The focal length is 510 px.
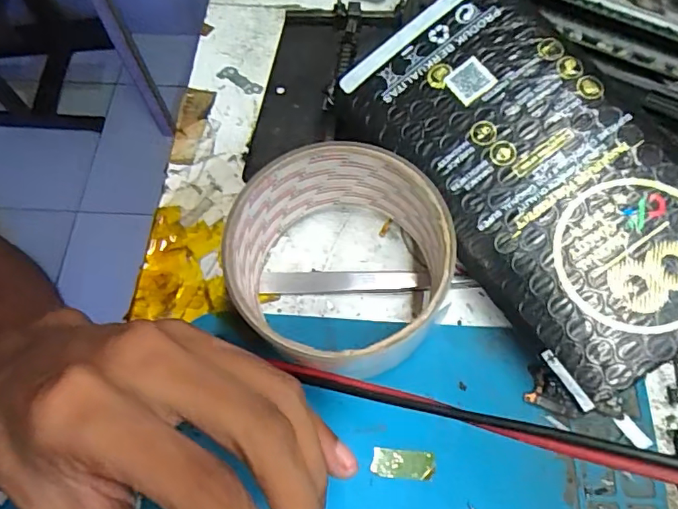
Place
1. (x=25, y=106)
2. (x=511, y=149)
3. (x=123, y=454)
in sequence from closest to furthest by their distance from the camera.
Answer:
(x=123, y=454) → (x=511, y=149) → (x=25, y=106)

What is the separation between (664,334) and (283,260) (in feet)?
0.503

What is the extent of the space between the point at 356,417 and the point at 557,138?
13.5cm

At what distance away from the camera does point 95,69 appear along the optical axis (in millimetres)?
1491

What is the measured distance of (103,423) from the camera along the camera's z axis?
128mm

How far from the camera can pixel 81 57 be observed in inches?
60.55

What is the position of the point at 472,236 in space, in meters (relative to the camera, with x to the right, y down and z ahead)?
(0.053, -0.007, 0.201)

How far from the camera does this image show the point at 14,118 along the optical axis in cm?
139.3

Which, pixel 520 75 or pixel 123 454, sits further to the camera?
pixel 520 75

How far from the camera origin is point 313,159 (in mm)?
197

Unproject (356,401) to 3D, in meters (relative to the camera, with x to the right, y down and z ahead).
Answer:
(0.007, 0.060, 0.206)

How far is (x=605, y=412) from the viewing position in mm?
206

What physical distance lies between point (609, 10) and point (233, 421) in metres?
0.210

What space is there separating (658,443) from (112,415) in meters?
0.204

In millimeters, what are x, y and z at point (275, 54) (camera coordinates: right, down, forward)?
(-36, -112, 286)

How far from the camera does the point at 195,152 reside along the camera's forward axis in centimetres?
25.9

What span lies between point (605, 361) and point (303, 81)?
0.654ft

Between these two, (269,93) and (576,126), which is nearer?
(576,126)

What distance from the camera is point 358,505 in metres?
0.194

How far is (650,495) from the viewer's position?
0.194 meters

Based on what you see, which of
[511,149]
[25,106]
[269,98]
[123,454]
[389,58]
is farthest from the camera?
[25,106]

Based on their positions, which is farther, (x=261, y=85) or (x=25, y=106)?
(x=25, y=106)

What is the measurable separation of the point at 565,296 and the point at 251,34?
222 mm
